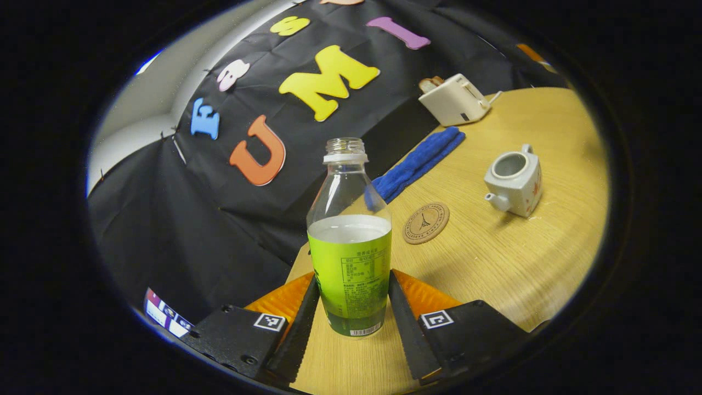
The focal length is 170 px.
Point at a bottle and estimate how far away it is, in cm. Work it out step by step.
Location: (349, 224)
Edge pixels: (308, 238), (390, 238)
Apparent size = 390 - 308 = 82 px
Actual size ≈ 5.2 cm
Depth = focal length × actual size / apparent size = 170 × 5.2 / 82 = 10.8 cm
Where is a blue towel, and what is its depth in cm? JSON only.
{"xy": [445, 140], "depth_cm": 36.1}
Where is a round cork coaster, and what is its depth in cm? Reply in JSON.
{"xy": [428, 221], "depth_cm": 25.2}
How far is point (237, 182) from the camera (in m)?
0.711
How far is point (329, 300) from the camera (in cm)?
11.0
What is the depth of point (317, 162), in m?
0.641
